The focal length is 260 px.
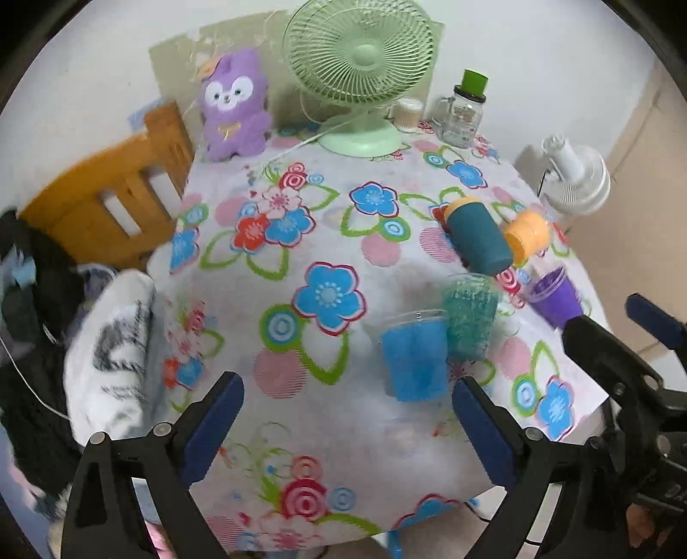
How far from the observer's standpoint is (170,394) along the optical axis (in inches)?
9.71

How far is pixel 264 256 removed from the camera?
33.5cm

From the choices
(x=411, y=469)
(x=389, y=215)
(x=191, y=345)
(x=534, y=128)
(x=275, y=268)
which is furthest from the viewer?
(x=534, y=128)

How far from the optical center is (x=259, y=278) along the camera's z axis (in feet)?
1.049

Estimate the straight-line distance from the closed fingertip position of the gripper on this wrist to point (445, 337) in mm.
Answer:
144

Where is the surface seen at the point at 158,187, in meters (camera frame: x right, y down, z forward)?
(-0.476, -0.283, 0.498)

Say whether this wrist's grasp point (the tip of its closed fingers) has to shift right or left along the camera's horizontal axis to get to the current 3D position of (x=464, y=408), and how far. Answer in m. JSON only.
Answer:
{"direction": "right", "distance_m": 0.051}

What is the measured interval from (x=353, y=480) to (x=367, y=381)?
0.109 meters

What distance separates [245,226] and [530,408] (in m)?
0.466

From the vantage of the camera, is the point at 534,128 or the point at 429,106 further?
the point at 534,128

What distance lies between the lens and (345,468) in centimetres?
22.9

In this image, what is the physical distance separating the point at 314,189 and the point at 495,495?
49.8 cm

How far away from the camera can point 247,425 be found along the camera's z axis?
243mm

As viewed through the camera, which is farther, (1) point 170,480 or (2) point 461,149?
(2) point 461,149

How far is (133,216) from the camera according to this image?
50.5 centimetres

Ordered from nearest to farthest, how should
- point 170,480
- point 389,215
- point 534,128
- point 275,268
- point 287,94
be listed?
1. point 170,480
2. point 275,268
3. point 389,215
4. point 287,94
5. point 534,128

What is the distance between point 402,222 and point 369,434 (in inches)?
11.25

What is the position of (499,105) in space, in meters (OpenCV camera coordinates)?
(0.440, -0.555, 0.509)

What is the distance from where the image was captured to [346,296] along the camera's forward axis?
0.314 meters

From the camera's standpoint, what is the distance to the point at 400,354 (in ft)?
0.769

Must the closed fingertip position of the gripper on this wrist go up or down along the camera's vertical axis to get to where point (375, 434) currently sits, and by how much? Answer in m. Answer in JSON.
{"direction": "down", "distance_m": 0.105}

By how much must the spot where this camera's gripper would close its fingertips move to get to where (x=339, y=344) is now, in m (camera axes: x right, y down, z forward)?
(-0.007, 0.015, 0.157)

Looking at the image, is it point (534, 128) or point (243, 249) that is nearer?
point (243, 249)

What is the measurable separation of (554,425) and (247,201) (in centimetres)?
56.3

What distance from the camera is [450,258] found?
0.345 metres

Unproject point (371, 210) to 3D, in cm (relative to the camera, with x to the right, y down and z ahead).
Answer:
(3.8, -13.2, 37.7)

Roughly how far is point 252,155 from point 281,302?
32.9cm
